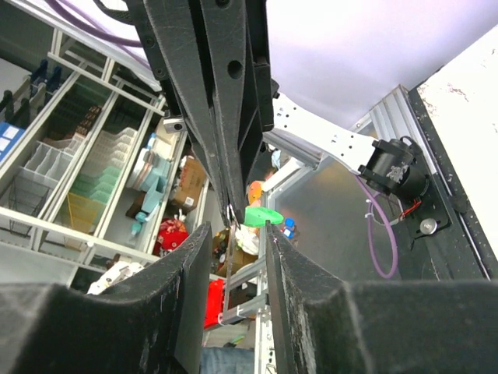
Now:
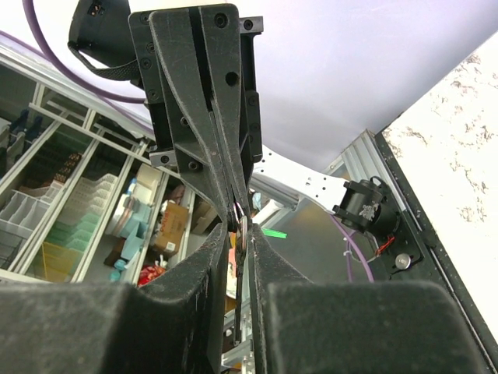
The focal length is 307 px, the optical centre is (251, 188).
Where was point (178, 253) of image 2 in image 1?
[196, 208]
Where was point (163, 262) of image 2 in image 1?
[181, 216]
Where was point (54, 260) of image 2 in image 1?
[79, 210]
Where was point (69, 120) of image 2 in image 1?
[88, 71]
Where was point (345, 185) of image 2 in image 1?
[374, 144]
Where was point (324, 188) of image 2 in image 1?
[350, 147]
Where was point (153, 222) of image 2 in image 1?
[172, 177]
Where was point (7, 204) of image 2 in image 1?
[33, 155]
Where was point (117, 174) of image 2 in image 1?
[137, 128]
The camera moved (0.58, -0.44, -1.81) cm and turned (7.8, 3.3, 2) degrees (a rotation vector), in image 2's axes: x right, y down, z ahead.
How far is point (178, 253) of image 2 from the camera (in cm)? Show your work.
Same point in image 1: (196, 208)
Lens distortion: small
Without the rotation = (196, 208) rotated by (-7.8, -3.3, -2) degrees = (178, 253)
Parallax in x = 178 - 178 = 0 px, too small to triangulate
Depth ~ 232.2 cm
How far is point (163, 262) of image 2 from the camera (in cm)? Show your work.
Same point in image 1: (181, 216)
Lens distortion: small
Without the rotation = (181, 216) rotated by (-7.8, -3.3, -2) degrees = (162, 263)
Parallax in x = 162 - 163 = -1 px, too small to triangulate
Depth ~ 217.6 cm
